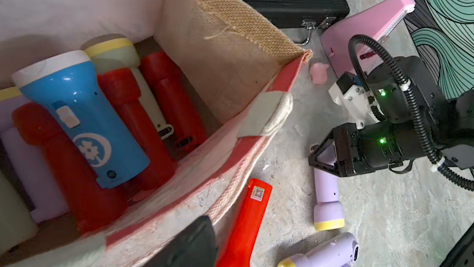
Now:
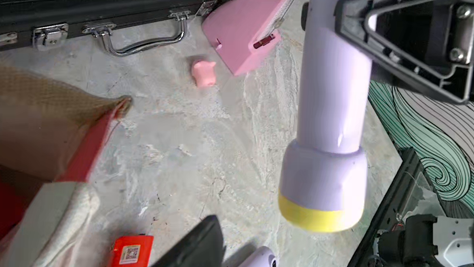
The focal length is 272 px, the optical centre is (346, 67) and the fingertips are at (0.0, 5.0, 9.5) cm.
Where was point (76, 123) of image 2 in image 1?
[277, 62]
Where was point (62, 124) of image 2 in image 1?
[267, 62]
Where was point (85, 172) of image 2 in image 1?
[286, 88]
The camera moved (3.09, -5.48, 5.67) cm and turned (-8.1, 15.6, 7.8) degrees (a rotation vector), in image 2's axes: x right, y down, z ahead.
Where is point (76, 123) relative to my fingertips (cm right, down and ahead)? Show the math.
Same point in image 1: (277, 62)
Lens distortion: small
Corrected for the turn = (277, 62) rotated by (8.1, -15.6, -7.8) degrees = (186, 36)
Shift in x = 186 - 76 = 110 px
Pixels from centre = 186 - 346 = -160 px
Depth = (focal length * move right - pixels from centre * move ahead) / shift = (272 * 3.09 - (-160) * 5.67) / 110 = (840.48 - (-907.2)) / 110 = 1747.68 / 110 = 15.9 cm
Right of the camera: about -15.9 cm
Down from the camera: about 3.0 cm
Offset = (right, down, depth) - fingertips = (-15.9, 3.0, 15.9) - (0.0, 5.0, 9.5) = (-15.9, -2.0, 6.4) cm
Would the fingertips close on that exact spot? no
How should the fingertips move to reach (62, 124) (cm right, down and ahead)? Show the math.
Same point in image 1: (267, 62)
Lens distortion: small
Corrected for the turn = (267, 62) rotated by (8.1, -15.6, -7.8) degrees = (173, 38)
Shift in x = 173 - 62 = 111 px
Pixels from centre = 173 - 346 = -173 px
Depth = (focal length * move right - pixels from centre * move ahead) / shift = (272 * 3.09 - (-173) * 5.67) / 111 = (840.48 - (-980.91)) / 111 = 1821.39 / 111 = 16.4 cm
Right of the camera: about -17.2 cm
Down from the camera: about 3.2 cm
Offset = (right, down, depth) - fingertips = (-17.2, 3.2, 16.4) - (0.0, 5.0, 9.5) = (-17.2, -1.8, 6.9) cm
Would the fingertips close on that exact spot? no
